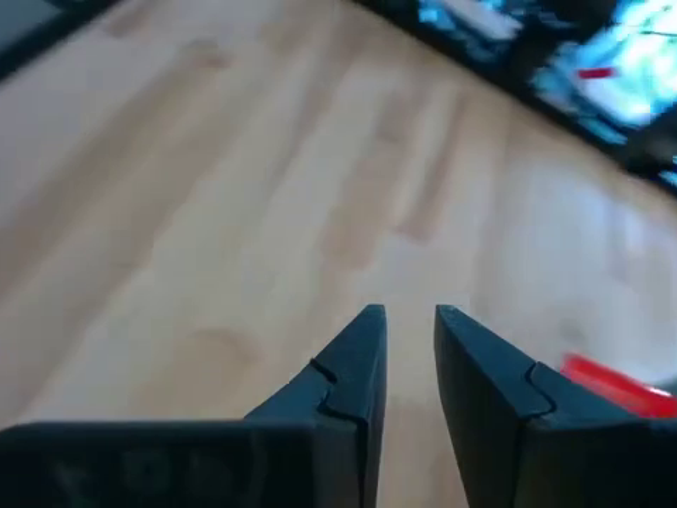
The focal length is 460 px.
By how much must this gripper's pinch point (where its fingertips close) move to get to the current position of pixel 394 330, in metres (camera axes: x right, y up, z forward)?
(0.020, -0.037, 0.217)

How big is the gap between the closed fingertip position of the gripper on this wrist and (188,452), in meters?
0.078

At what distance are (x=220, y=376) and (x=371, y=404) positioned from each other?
226mm

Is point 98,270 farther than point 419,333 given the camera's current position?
No

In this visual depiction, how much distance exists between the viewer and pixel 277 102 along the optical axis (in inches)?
15.58

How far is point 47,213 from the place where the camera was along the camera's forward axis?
0.933ft

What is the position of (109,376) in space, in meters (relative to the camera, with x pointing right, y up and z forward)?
(-0.121, -0.065, 0.253)

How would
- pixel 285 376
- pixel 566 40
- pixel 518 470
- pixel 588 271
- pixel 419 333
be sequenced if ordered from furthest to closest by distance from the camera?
pixel 566 40 > pixel 588 271 > pixel 419 333 > pixel 285 376 > pixel 518 470

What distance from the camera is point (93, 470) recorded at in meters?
0.038

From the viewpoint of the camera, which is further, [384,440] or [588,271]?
[588,271]

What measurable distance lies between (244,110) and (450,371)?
331 millimetres

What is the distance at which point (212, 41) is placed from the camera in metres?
0.405

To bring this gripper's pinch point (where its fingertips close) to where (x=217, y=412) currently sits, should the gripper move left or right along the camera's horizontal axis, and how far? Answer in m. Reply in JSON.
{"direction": "left", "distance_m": 0.086}

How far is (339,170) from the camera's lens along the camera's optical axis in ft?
1.255

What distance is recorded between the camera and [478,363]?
78 millimetres

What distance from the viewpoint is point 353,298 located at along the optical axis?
0.327 m

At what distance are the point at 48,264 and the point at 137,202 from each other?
6.3cm

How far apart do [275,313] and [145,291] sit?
0.078 metres

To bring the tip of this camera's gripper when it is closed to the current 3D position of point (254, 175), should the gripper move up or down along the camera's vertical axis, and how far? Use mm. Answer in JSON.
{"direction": "up", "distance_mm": 77}

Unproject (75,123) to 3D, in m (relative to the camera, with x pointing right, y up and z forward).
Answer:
(-0.175, 0.087, 0.320)

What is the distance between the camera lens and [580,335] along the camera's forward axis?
1.264 feet

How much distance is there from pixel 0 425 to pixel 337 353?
0.225 meters

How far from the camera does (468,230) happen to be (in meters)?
0.401

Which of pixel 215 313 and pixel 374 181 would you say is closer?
pixel 215 313

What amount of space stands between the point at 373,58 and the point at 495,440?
0.468m

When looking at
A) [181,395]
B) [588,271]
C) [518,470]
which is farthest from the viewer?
[588,271]

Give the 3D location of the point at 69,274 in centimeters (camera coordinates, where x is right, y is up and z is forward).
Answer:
(-15.1, -1.1, 27.1)
